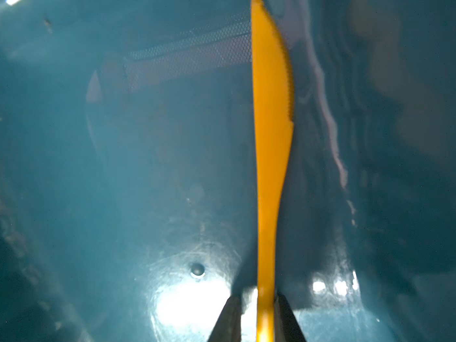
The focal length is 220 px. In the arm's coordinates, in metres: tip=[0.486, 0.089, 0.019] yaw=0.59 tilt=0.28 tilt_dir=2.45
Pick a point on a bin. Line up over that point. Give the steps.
Bin: pixel (86, 202)
Spot straight below the gripper: (254, 311)
Gap right in the image ≈ -0.069 m
Gap up in the image ≈ 0.044 m
Image right, in the arm's axes = (cos(yaw), sin(yaw)) = (cos(0.59), sin(0.59)) = (0.831, 0.556)
Image up, in the arm's axes = (-sin(yaw), cos(yaw)) = (-0.556, 0.831)
Move = gap right × image right + gap up × image up = -0.069 × (0.831, 0.556) + 0.044 × (-0.556, 0.831) = (-0.082, -0.002) m
Target = tip + move = (0.486, 0.089) + (-0.082, -0.002) = (0.404, 0.087) m
Length of the move = √((-0.082)² + (-0.002)²) = 0.082 m
Already lined up (within 0.02 m)? 0.082 ≥ 0.02, so no
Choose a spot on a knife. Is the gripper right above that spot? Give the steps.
Knife: pixel (272, 135)
Spot straight below the gripper: (254, 311)
Gap right in the image ≈ 0.007 m
Gap up in the image ≈ 0.069 m
Image right, in the arm's axes = (cos(yaw), sin(yaw)) = (cos(0.59), sin(0.59)) = (0.831, 0.556)
Image up, in the arm's axes = (-sin(yaw), cos(yaw)) = (-0.556, 0.831)
Move = gap right × image right + gap up × image up = 0.007 × (0.831, 0.556) + 0.069 × (-0.556, 0.831) = (-0.033, 0.061) m
Target = tip + move = (0.486, 0.089) + (-0.033, 0.061) = (0.453, 0.150) m
Length of the move = √((-0.033)² + 0.061²) = 0.069 m
Lined up (within 0.02 m)? 0.069 ≥ 0.02, so no
